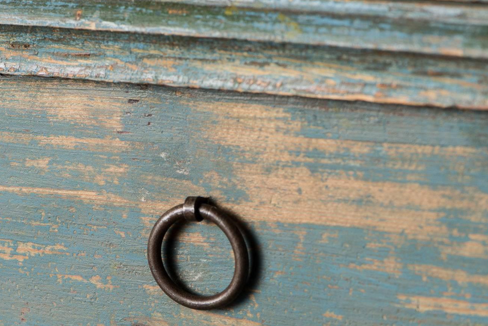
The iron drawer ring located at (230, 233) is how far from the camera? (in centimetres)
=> approximately 38.3cm
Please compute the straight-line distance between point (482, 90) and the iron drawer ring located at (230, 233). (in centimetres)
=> approximately 11.2cm
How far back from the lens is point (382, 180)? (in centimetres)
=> approximately 37.7cm
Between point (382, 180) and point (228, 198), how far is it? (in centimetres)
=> approximately 6.4cm
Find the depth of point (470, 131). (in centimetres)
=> approximately 36.5cm
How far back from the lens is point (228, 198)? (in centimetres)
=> approximately 39.4cm
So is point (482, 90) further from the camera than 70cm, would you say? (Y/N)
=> N
